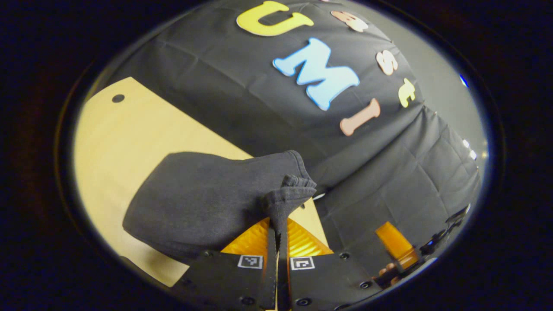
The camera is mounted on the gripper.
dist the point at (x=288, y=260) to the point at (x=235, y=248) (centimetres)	3.9
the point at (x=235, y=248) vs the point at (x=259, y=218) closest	point at (x=235, y=248)
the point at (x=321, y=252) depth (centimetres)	7.0
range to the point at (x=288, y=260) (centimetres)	6.2
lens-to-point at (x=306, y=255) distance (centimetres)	6.8
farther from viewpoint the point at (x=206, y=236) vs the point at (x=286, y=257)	point at (x=206, y=236)
